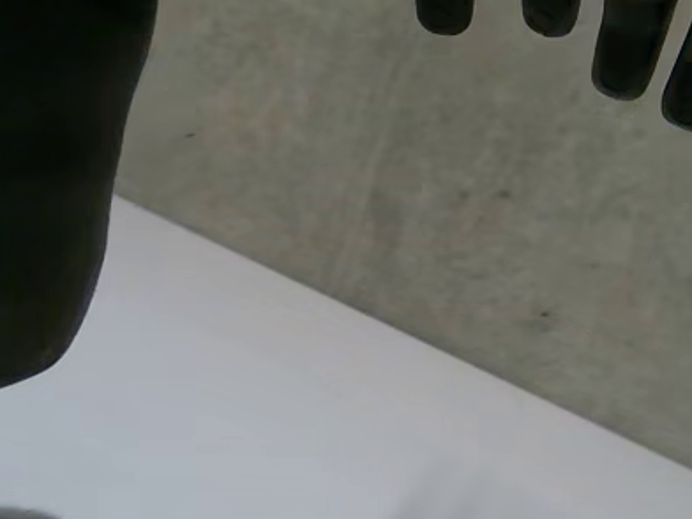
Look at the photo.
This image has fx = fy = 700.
[request] distance camera the spot at (387, 491)
(in centimetres) Answer in a sentence.
[reply] The spot at (387, 491) sits about 48 centimetres away.
[request] The spot at (484, 240) vs the spot at (410, 509): is the first one farther from the camera? True or false?
[reply] true
[request] Depth check: which is nearer the camera, the spot at (248, 311) or the spot at (691, 156)? Answer in a sentence.
[reply] That's the spot at (691, 156).
[request] Depth-wise, the spot at (676, 196) or the spot at (170, 15): which comes first? Tell me briefly.
[reply] the spot at (676, 196)
[request] What is the distance between the spot at (248, 311) and the spot at (484, 240), measured point to point in centimetres? Tell me briefly.
[reply] ~23 centimetres
